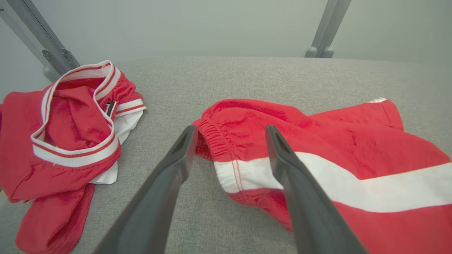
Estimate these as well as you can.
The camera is 20.8 centimeters above the work surface.
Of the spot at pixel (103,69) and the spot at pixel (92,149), the spot at pixel (103,69) is higher.
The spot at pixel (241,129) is 8.0 centimeters above the work surface.
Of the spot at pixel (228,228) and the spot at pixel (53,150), the spot at pixel (53,150) is higher.
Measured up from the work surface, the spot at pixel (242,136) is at 8.2 centimeters.
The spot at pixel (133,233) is 14.4 centimeters above the work surface.
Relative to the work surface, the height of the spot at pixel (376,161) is 5.2 centimeters.
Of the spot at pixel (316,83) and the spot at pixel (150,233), the spot at pixel (150,233) is higher.
